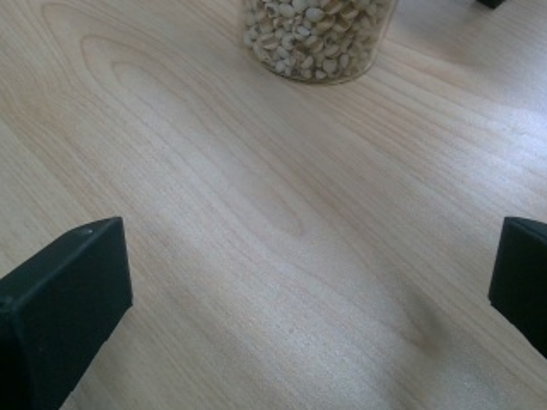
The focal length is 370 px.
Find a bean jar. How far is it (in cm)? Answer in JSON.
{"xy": [313, 38], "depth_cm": 14.1}
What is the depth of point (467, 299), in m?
0.114
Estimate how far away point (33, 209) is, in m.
0.116
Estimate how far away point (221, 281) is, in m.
0.110
